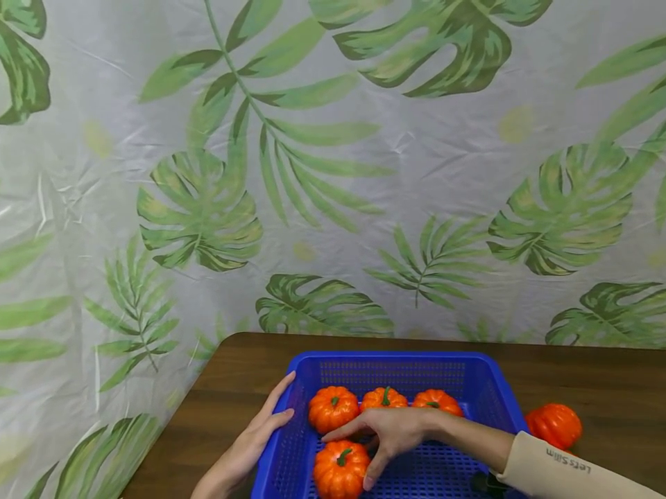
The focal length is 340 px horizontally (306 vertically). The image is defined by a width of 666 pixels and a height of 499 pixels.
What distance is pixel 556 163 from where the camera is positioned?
0.492 meters

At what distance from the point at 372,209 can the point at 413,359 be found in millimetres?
297

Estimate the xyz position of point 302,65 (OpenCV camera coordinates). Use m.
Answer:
(-0.041, -0.282, 0.471)

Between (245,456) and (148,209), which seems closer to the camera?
(245,456)

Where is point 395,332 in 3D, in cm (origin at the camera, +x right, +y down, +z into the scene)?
(14.0, 20.6, 73.9)

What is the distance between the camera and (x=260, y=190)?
59.5 cm

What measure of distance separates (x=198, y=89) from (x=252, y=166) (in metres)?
0.138

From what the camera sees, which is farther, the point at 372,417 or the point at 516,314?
the point at 516,314

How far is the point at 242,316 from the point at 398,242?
1.349 ft

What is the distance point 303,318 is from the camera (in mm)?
744

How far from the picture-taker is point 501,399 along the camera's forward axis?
18.70 inches

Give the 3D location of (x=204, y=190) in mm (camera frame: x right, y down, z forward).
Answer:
(-216, -111, 589)

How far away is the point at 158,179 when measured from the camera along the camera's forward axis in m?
0.572

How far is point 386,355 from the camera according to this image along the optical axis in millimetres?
589

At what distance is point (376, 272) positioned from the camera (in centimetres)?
63.7

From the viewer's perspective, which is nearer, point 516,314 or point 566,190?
point 566,190

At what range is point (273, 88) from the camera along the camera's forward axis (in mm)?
498

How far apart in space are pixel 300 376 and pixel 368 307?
214 millimetres

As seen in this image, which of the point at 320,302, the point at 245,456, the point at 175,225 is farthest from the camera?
the point at 320,302

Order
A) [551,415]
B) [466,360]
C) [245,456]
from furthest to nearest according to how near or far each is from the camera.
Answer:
1. [466,360]
2. [551,415]
3. [245,456]

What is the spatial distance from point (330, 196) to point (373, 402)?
37.8 centimetres

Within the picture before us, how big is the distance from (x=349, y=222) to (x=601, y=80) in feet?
1.362

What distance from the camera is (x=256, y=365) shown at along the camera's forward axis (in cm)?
71.3
